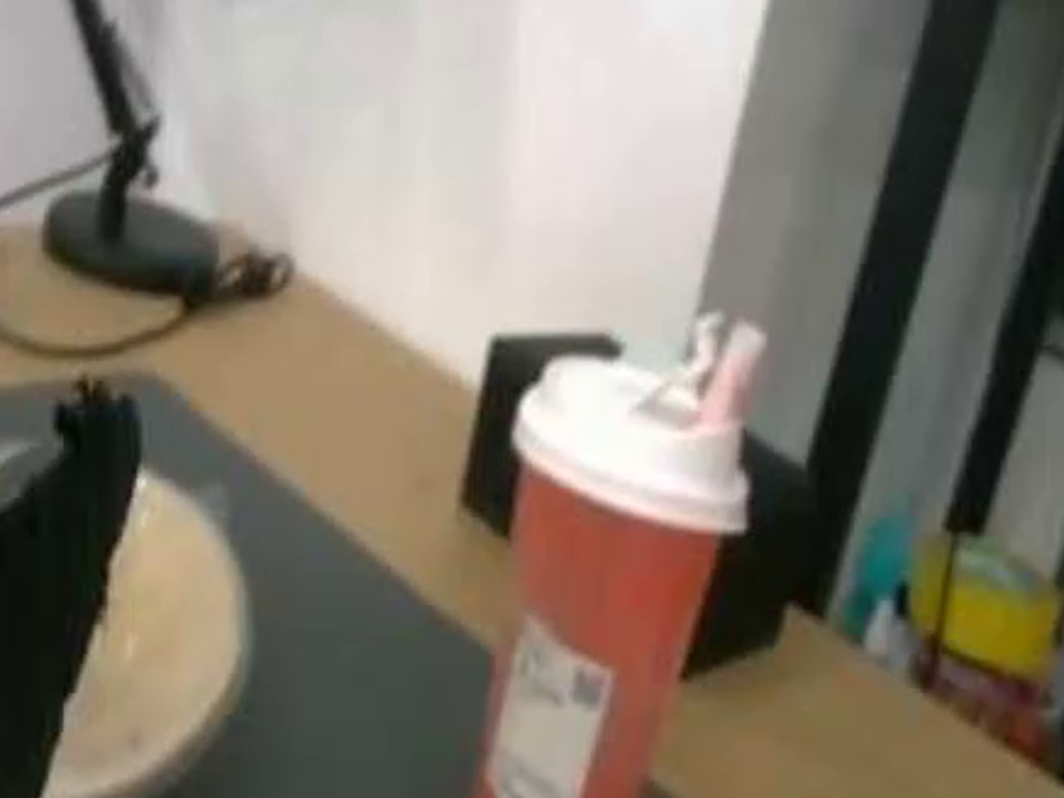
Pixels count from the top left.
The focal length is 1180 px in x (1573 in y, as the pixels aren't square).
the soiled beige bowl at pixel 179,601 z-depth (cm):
53.3
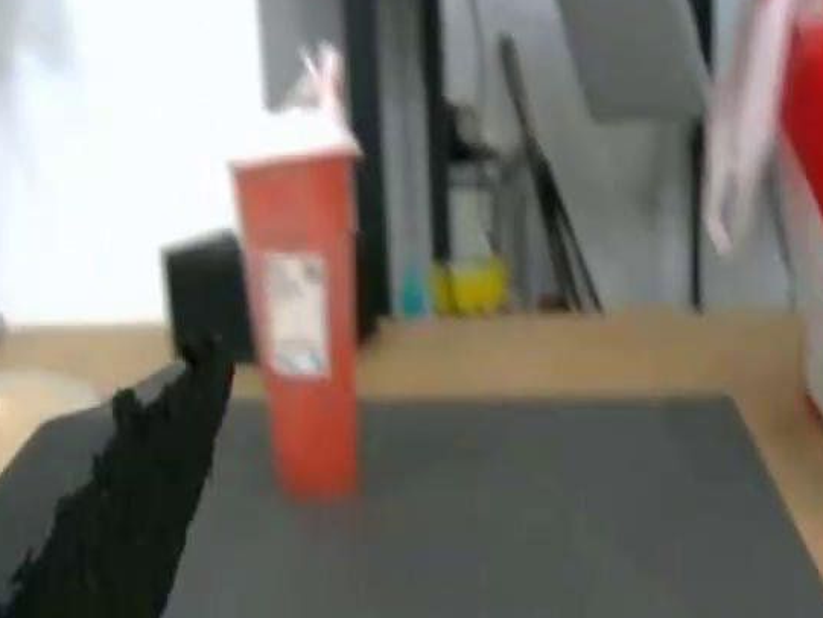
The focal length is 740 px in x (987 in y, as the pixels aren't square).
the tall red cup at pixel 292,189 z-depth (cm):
45.8
